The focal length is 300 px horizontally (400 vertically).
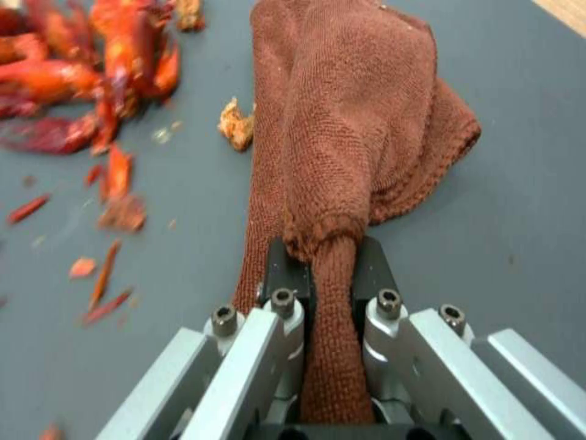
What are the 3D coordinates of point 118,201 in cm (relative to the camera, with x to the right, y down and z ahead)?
(-9.5, -0.8, 15.9)

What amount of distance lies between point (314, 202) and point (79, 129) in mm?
150

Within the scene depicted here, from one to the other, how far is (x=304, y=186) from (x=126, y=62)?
0.147 metres

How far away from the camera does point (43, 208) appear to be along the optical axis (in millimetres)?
153

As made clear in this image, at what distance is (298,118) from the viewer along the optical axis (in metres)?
0.133

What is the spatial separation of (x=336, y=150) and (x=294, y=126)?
23mm

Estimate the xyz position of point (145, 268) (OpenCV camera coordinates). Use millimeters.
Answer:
(-73, 17, 144)

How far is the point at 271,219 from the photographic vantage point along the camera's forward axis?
0.457ft

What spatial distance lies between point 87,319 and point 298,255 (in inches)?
3.85

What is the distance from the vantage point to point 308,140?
12.4 cm

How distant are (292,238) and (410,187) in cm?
7.9

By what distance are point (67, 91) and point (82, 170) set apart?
0.047 m

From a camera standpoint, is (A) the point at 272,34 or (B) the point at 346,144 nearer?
(B) the point at 346,144

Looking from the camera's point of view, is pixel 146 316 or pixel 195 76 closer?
pixel 146 316

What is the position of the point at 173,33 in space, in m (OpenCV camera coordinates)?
(-0.094, -0.108, 0.227)

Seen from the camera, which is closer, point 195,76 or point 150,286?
point 150,286

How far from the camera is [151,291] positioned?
13.9cm

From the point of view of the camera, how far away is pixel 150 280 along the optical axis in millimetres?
141

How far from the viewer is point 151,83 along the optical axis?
0.192 meters

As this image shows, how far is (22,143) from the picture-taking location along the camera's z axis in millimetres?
169

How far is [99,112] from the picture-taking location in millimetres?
177
